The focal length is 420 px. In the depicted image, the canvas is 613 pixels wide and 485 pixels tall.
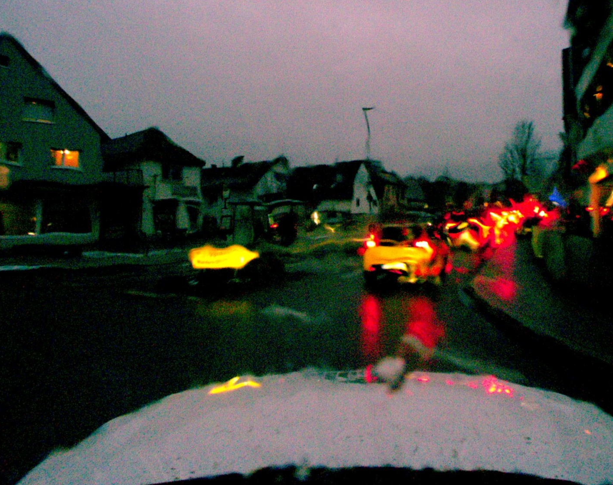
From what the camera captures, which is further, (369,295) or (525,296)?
(369,295)

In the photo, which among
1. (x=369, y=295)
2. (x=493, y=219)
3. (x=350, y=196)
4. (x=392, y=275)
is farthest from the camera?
(x=350, y=196)

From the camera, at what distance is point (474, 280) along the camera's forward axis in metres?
9.75

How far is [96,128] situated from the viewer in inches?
1154

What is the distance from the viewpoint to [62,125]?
2808cm

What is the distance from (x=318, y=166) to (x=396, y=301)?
56.7 m

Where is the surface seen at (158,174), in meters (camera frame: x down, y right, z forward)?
(-5.18, -11.15, 33.56)

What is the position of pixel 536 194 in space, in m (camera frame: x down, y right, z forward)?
(-2.71, 13.57, 23.23)

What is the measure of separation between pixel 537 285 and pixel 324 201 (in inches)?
2041

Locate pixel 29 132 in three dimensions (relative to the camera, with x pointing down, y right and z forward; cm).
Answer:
(-658, -1639, 2688)

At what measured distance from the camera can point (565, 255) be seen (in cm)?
737

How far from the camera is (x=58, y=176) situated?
92.0ft

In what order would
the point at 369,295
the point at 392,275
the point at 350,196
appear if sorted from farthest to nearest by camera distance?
the point at 350,196 > the point at 392,275 > the point at 369,295

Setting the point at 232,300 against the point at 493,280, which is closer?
the point at 232,300

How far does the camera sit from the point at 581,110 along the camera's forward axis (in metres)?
17.4

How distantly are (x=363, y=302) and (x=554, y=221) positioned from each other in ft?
22.2

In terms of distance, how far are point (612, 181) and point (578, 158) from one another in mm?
6350

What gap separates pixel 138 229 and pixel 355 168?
34.9 metres

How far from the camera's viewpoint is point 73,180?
2873 cm

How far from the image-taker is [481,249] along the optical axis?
19969 mm

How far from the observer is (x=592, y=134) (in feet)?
48.3

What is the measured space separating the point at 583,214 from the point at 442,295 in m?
14.2

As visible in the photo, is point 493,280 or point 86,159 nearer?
point 493,280
